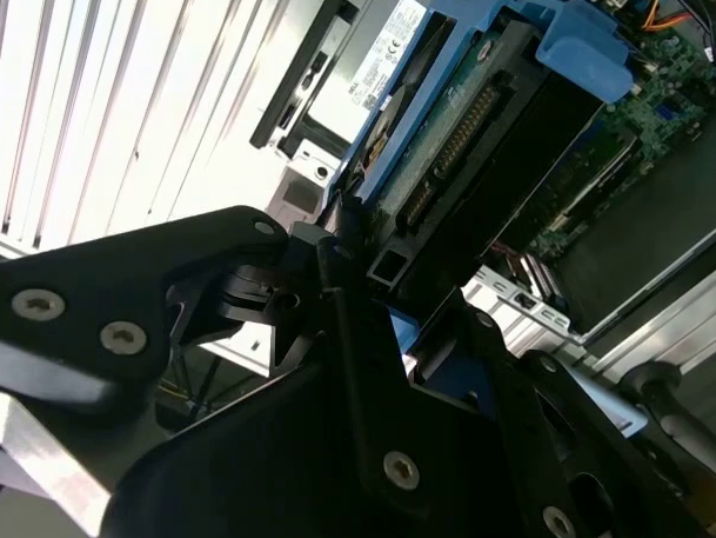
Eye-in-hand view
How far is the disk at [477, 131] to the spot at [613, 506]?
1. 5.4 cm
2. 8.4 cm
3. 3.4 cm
2. 8.4 cm
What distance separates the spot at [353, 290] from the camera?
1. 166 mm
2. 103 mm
2. 103 mm
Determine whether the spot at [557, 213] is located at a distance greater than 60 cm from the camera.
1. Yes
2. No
2. No
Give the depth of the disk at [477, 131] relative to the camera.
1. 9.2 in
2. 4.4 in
2. 4.4 in
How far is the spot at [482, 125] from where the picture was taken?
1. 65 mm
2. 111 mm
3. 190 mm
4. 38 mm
2. 111 mm
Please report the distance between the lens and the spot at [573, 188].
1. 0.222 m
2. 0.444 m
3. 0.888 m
2. 0.444 m
